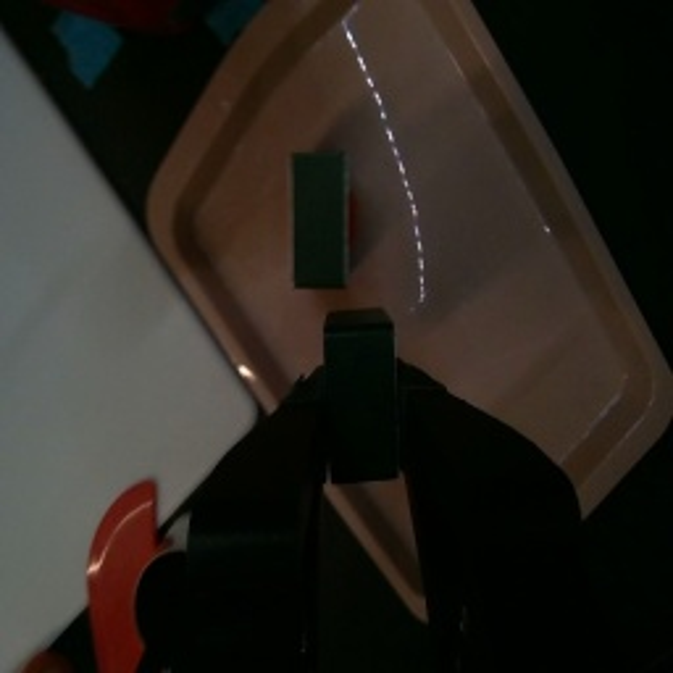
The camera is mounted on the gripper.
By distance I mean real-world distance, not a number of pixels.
distance the spot at pixel x=595, y=224 to the spot at pixel x=416, y=214: 3 in
the pink tray near x=500, y=211 z distance from camera: 7 in
distance camera to the spot at pixel x=406, y=393: 4 in
the spot at pixel x=456, y=290 distance from lens: 7 in
estimated depth of the spot at pixel x=416, y=214: 7 in
real distance the pink tray near x=500, y=211 to the spot at pixel x=653, y=495: 5 in
the spot at pixel x=653, y=495 depth from viewpoint: 8 in
the spot at pixel x=595, y=224 observed depth: 7 in
